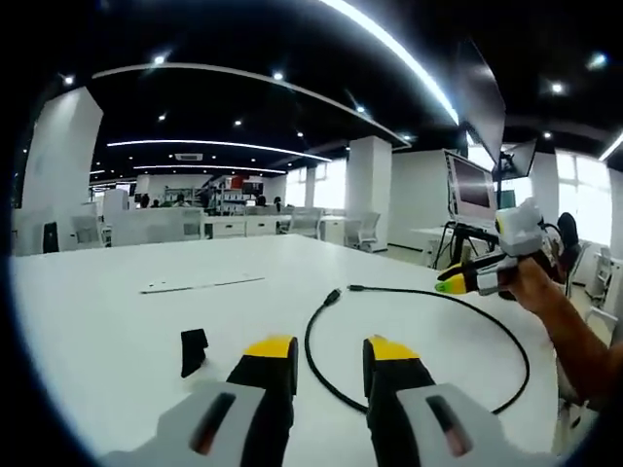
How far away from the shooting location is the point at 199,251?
0.688 m

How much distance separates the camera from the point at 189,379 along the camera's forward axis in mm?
139

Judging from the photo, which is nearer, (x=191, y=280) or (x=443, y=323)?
(x=443, y=323)

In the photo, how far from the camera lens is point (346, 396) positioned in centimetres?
15.0

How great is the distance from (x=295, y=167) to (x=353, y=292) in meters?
6.892

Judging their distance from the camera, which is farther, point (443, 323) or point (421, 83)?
point (421, 83)

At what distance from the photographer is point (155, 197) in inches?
206.66

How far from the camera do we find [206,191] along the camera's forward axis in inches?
222.07

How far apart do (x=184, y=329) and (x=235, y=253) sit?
48.8cm

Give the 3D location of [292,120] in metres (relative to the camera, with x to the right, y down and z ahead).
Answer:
(-0.789, -2.728, 4.090)

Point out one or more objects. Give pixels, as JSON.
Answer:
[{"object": "desk", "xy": [106, 331]}]

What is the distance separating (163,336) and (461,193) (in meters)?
0.837

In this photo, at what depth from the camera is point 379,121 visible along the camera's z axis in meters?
3.858

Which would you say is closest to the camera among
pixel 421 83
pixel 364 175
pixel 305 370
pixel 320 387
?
pixel 320 387

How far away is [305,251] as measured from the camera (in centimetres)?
79.1

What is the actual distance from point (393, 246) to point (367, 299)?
568.1 cm

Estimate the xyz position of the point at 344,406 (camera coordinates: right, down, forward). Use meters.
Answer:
(0.015, 0.151, 0.141)

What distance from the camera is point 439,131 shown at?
145.77 inches
